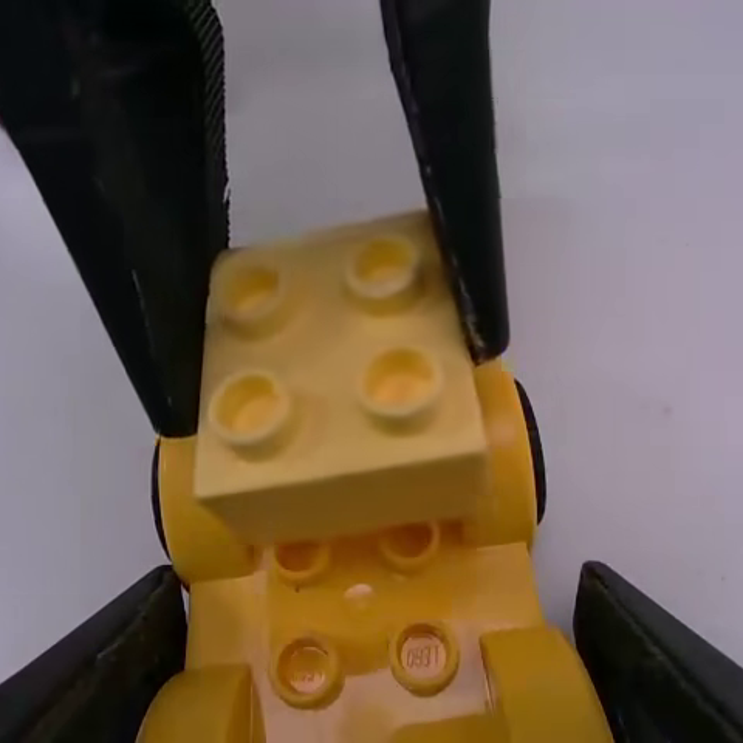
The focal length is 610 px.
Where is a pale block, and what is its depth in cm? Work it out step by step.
Location: (333, 349)
Edges: (303, 238), (351, 533)
Size in pixels = √((351 − 303)² + (533 − 238)²) = 299 px
Real size ≈ 4.0 cm
Distance = focal length × real size / size in pixels = 610 × 4.0 / 299 = 8.2 cm
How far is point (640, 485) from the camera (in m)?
0.115
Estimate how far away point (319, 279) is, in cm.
8.2
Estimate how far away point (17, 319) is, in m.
0.154
